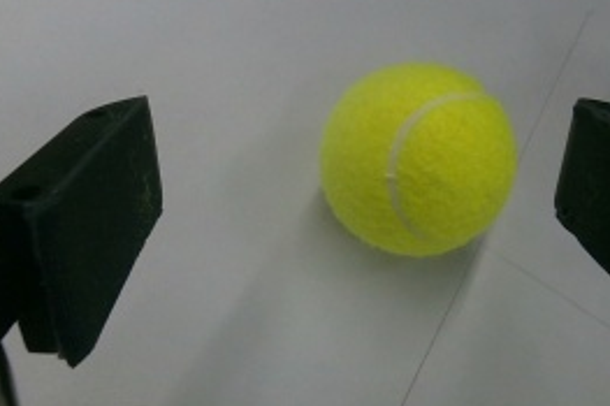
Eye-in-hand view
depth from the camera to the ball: 146 mm.
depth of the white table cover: 232 mm.
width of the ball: 62 mm.
